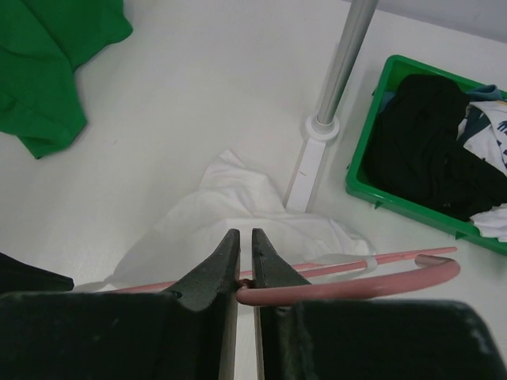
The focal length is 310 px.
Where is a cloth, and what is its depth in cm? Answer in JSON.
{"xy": [50, 37], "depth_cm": 50.0}
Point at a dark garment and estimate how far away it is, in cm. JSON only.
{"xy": [416, 161], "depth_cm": 40.8}
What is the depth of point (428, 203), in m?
0.42
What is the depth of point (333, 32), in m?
0.58
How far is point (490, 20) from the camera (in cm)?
56.9
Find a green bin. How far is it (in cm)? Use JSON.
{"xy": [398, 66], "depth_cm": 50.0}
